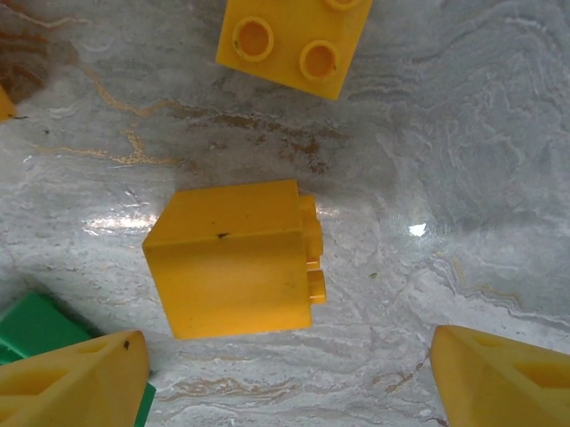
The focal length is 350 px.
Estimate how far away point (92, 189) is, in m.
0.108
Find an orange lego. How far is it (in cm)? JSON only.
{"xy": [234, 259], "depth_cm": 8.3}
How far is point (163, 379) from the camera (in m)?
0.149
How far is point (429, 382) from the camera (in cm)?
15.5
